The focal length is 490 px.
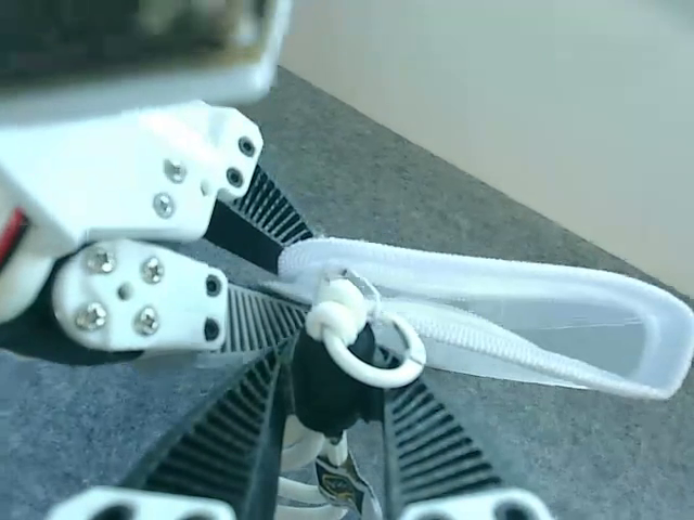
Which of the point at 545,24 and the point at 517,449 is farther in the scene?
the point at 545,24

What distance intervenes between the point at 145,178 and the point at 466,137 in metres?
0.477

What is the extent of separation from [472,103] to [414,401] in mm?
491

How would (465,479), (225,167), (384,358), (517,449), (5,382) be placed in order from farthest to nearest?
(517,449), (5,382), (225,167), (384,358), (465,479)

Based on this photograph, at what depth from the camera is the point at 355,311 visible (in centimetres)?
11.5

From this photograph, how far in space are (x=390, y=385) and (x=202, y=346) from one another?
5.8cm

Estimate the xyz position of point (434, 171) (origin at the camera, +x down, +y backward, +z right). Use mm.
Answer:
(-100, -550, 83)

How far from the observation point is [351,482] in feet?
0.467

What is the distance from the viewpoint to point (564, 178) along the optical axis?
518mm

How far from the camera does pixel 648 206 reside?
487 mm

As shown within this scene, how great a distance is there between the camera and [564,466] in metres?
0.315

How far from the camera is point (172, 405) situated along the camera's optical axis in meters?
0.277

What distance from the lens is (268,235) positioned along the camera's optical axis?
0.183 meters

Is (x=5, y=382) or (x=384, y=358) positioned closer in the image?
(x=384, y=358)

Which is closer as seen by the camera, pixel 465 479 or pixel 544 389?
pixel 465 479

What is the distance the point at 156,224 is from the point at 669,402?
1.342 feet

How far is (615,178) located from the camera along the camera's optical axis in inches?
19.38

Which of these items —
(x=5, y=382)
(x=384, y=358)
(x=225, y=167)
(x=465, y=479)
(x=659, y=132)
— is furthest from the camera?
(x=659, y=132)

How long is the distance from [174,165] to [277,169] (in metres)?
0.341

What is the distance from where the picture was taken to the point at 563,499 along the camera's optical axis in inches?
11.72

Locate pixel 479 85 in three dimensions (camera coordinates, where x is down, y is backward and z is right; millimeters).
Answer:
(-188, -524, 128)

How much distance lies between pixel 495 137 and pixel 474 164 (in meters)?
0.039

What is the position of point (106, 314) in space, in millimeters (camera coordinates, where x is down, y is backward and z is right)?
(13, -115, -60)
